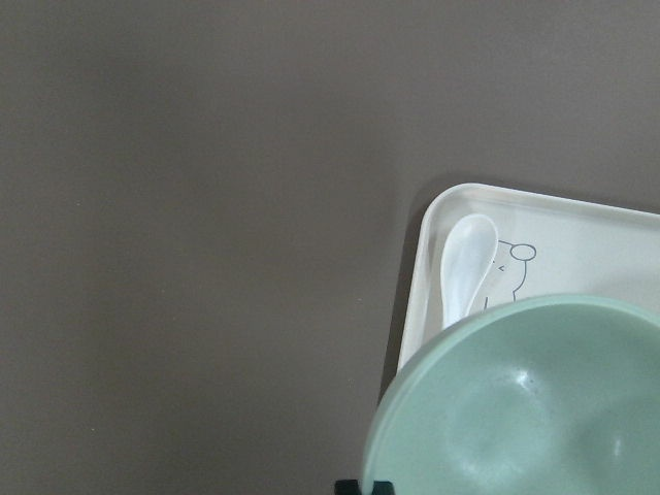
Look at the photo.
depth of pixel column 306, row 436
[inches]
13.6in
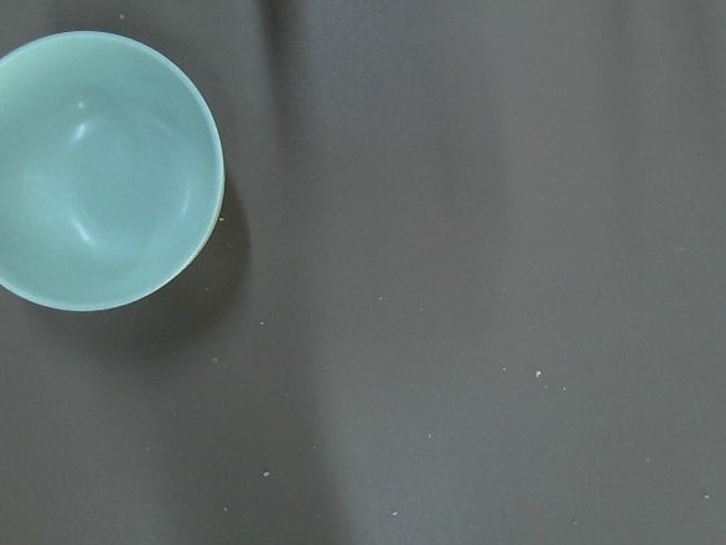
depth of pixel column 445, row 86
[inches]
13.0in
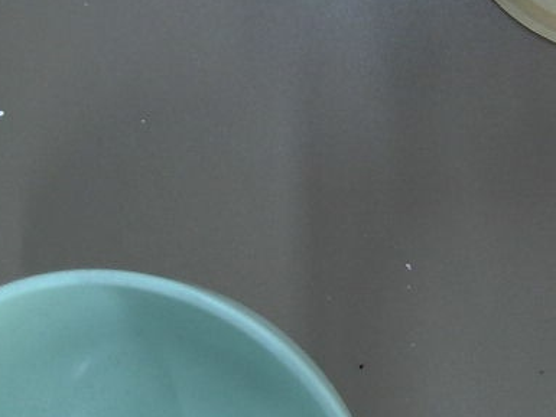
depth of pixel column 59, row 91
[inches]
11.3in
